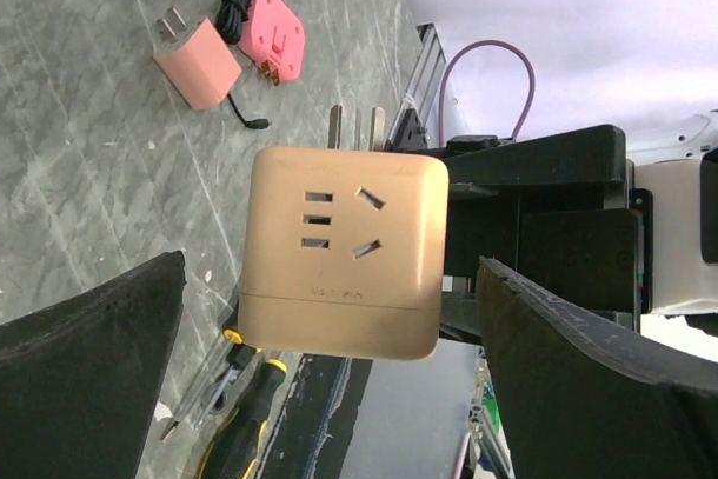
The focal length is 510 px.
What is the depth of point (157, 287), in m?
0.129
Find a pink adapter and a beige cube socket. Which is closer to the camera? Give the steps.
Pink adapter: at (272, 40), depth ≈ 39.5 cm
Beige cube socket: at (348, 207), depth ≈ 14.2 cm
Depths: 14.2 < 39.5
Answer: beige cube socket
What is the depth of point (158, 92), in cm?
31.4
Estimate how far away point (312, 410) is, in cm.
44.4
